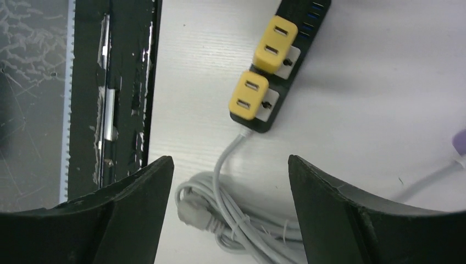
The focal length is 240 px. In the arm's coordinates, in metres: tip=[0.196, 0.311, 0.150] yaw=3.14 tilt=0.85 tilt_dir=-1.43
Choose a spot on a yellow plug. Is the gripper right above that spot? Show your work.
Yellow plug: pixel (249, 92)
Where the gripper would land: (249, 140)
Error right in the picture ~ 0.007 m
Error up in the picture ~ 0.050 m
Picture right, in the arm's axes = (cos(yaw), sin(yaw)) = (cos(3.14), sin(3.14)) = (-1.000, 0.002)
Picture up, in the arm's axes = (-sin(yaw), cos(yaw)) = (-0.002, -1.000)
Move = error right * picture right + error up * picture up = 0.007 * (-1.000, 0.002) + 0.050 * (-0.002, -1.000) = (-0.007, -0.050) m
New position = tip + move = (0.196, 0.311) + (-0.007, -0.050) = (0.189, 0.261) m
Length of the move = sqrt((-0.007)**2 + (-0.050)**2) = 0.050 m
Lined up (within 0.02 m)? 0.050 >= 0.02, so no
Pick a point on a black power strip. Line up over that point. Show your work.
Black power strip: pixel (305, 12)
Where the gripper would land: (249, 140)
Error right in the picture ~ 0.060 m
Error up in the picture ~ 0.135 m
Picture right, in the arm's axes = (cos(yaw), sin(yaw)) = (cos(3.14), sin(3.14)) = (-1.000, 0.002)
Picture up, in the arm's axes = (-sin(yaw), cos(yaw)) = (-0.002, -1.000)
Move = error right * picture right + error up * picture up = 0.060 * (-1.000, 0.002) + 0.135 * (-0.002, -1.000) = (-0.060, -0.135) m
New position = tip + move = (0.196, 0.311) + (-0.060, -0.135) = (0.136, 0.176) m
Length of the move = sqrt((-0.060)**2 + (-0.135)**2) = 0.148 m
Lined up before moving (within 0.02 m)? 0.148 >= 0.02, so no
